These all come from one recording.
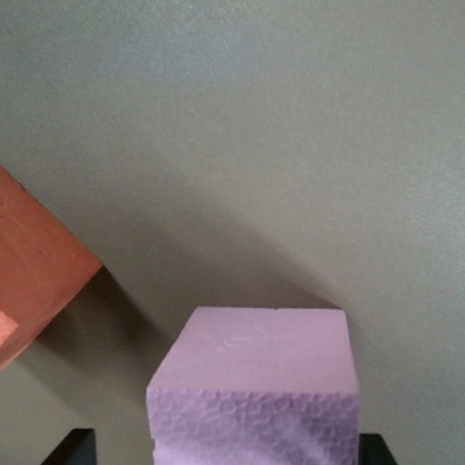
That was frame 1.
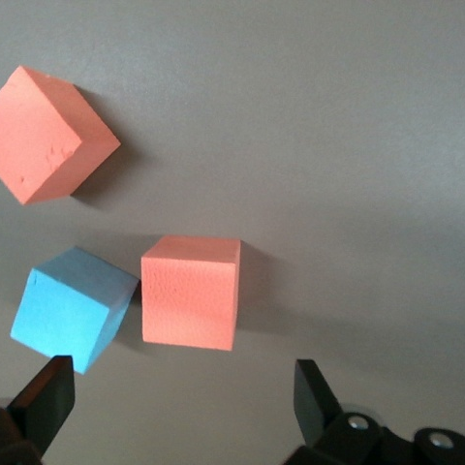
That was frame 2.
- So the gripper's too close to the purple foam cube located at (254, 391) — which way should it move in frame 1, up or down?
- Down
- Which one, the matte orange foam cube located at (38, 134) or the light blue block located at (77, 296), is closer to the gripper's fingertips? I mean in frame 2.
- The light blue block
